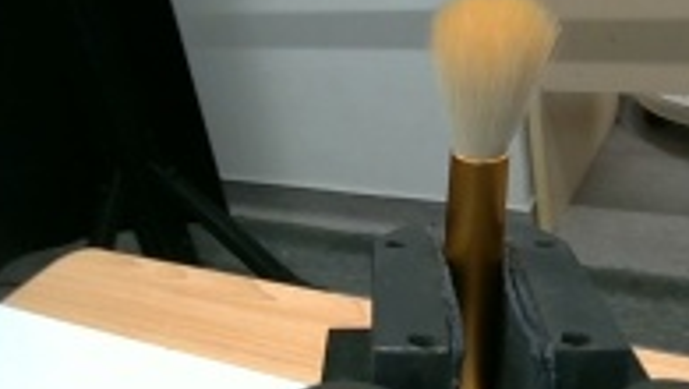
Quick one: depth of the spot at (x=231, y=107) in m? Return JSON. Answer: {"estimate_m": 1.76}
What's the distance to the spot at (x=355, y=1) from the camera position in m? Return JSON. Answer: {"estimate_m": 1.49}
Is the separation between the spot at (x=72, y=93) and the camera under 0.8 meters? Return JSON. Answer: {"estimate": false}
